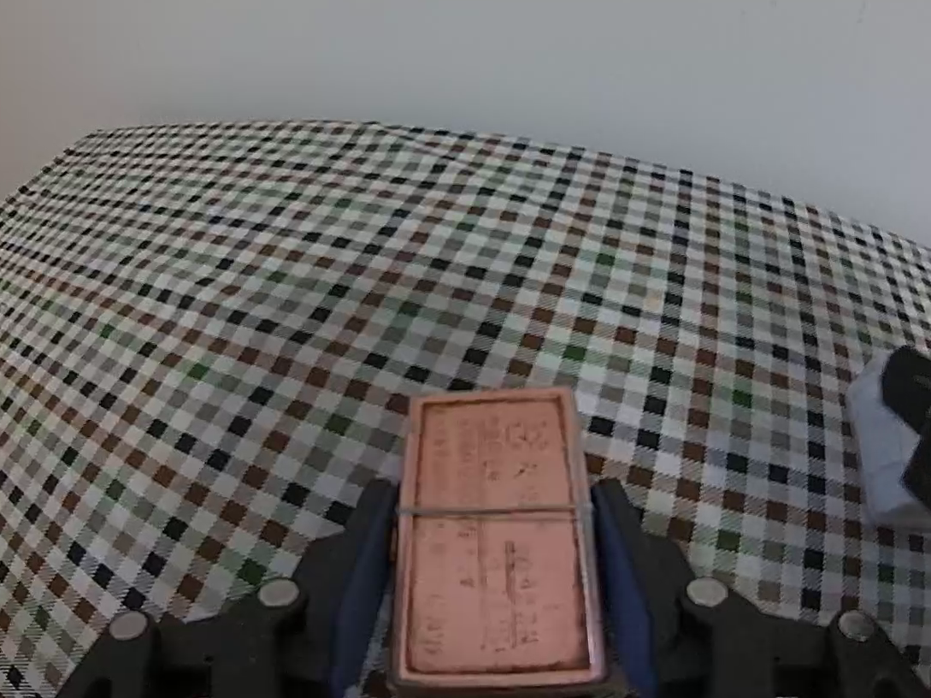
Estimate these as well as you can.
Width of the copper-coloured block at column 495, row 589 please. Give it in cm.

I'd estimate 4.3 centimeters.

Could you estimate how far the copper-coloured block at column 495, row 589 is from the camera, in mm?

Around 104 millimeters.

